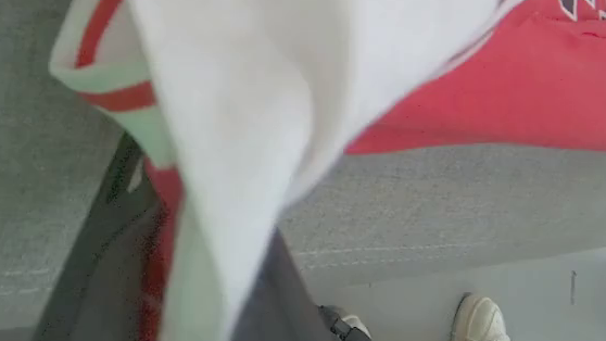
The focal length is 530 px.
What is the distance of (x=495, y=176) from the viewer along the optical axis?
25.9cm

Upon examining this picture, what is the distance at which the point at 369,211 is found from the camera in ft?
0.645

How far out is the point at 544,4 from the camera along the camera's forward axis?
0.229 metres

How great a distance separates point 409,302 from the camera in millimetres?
873

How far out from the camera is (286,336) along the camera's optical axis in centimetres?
6.8

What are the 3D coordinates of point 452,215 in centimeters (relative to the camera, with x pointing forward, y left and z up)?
(24.1, -5.8, -1.7)

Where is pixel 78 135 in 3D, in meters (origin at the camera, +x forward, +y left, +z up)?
(0.109, 0.048, 0.007)

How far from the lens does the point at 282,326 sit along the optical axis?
0.068 meters

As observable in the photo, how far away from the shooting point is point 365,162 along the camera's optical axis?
0.613ft

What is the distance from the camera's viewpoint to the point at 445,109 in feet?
0.567

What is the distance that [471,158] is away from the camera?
0.785 feet

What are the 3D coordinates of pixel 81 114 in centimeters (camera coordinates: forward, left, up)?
(10.8, 4.7, 1.1)
